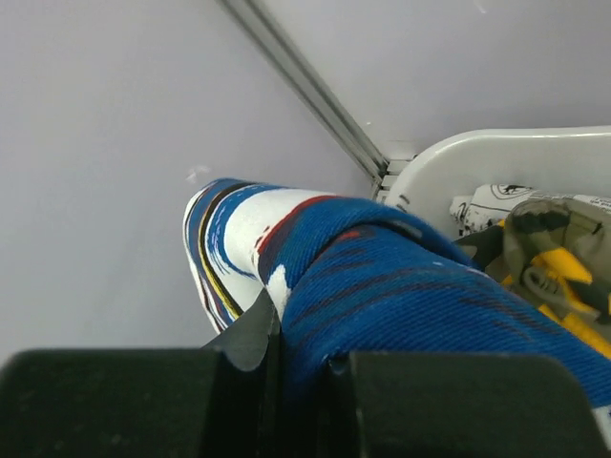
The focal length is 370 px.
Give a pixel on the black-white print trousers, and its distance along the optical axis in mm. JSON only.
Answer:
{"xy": [496, 199], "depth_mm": 398}

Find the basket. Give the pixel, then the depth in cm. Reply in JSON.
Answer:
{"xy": [496, 154], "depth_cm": 38.5}

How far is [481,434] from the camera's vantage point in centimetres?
3.0

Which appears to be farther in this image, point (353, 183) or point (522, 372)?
point (353, 183)

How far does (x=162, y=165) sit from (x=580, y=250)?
37.9cm

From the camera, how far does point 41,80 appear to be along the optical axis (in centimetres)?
30.8

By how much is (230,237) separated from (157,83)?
30.8 centimetres

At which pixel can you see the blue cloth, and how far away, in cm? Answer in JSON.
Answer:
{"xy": [410, 297], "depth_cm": 7.6}

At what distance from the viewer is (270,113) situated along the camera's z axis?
483 mm

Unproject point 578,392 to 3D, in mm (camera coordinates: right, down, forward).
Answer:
(24, 14, 32)

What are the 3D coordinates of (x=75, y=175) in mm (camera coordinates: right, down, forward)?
(-211, -52, 336)

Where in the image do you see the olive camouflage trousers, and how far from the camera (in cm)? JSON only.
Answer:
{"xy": [554, 262], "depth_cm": 25.5}

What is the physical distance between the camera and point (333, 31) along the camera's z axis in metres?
0.420

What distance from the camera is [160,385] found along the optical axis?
3.2 cm

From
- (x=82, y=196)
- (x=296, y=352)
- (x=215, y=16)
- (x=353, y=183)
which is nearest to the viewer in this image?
(x=296, y=352)

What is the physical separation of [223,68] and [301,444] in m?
0.430

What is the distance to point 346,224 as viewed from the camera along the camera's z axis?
102 mm

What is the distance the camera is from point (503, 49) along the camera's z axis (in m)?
0.355

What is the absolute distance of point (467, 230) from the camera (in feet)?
1.349

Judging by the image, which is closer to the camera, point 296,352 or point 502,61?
point 296,352

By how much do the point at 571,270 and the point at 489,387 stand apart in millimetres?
272
